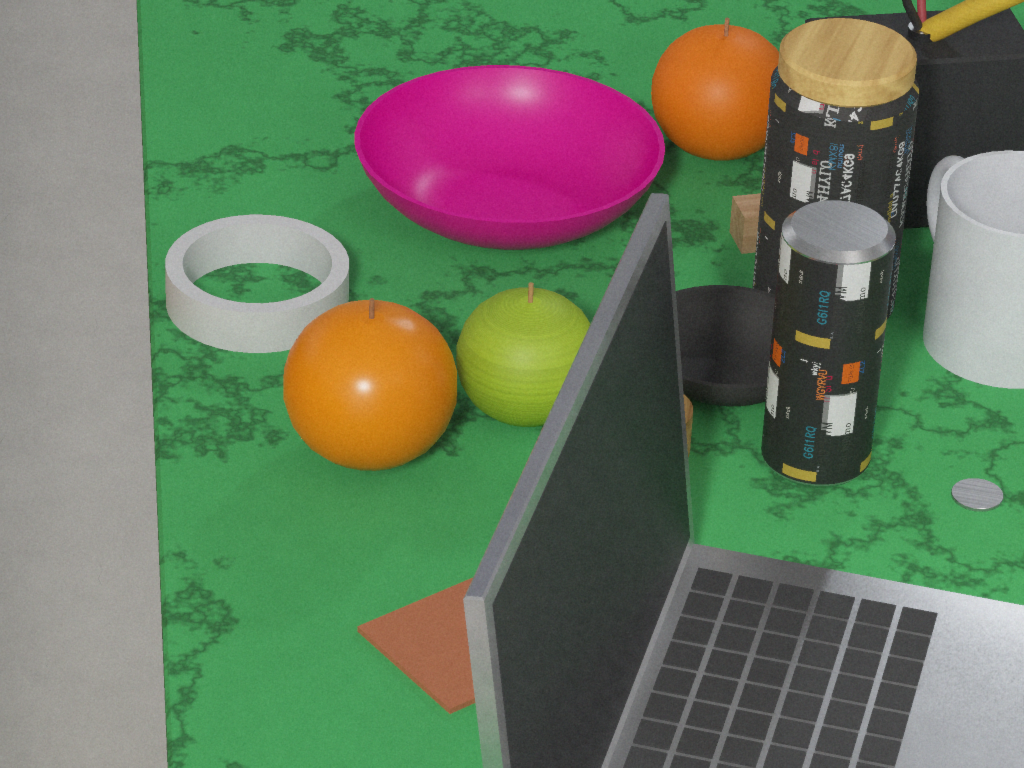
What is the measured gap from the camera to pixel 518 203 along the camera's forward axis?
1942 mm

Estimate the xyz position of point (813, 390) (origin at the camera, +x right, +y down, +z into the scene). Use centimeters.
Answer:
(14.2, 0.3, 170.8)

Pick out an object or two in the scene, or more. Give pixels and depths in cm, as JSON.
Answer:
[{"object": "coin", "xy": [977, 495], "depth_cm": 174.0}]

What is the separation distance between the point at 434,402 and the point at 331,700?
176 millimetres

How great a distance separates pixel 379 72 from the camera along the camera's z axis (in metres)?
2.062

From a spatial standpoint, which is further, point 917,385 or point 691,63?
point 691,63

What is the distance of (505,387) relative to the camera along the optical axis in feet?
5.707

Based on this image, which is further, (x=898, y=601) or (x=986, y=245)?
(x=986, y=245)

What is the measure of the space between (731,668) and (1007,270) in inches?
11.54

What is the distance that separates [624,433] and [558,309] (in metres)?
0.224

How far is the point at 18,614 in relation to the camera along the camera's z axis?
2.904 metres

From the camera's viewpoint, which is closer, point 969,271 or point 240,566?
point 240,566

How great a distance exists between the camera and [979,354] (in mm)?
1814

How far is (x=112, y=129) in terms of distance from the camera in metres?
3.542

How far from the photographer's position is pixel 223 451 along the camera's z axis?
1750 mm

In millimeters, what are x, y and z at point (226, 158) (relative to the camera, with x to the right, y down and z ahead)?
(-155, -123, 1977)

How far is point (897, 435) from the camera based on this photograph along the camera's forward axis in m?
1.782

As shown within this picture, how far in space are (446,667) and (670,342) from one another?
0.575ft
